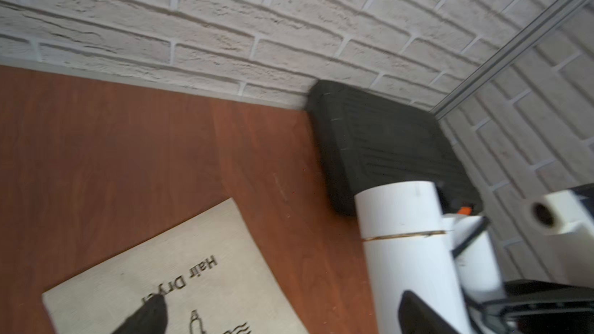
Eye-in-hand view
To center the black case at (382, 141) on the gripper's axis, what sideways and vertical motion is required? right: 19.6 cm / down: 10.0 cm
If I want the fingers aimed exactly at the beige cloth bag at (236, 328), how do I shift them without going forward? left: 5.8 cm / down: 20.6 cm
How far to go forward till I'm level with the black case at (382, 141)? approx. 39.1 cm
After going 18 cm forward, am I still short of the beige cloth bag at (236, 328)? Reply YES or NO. NO
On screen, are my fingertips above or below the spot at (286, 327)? above
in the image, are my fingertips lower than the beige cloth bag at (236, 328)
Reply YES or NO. NO
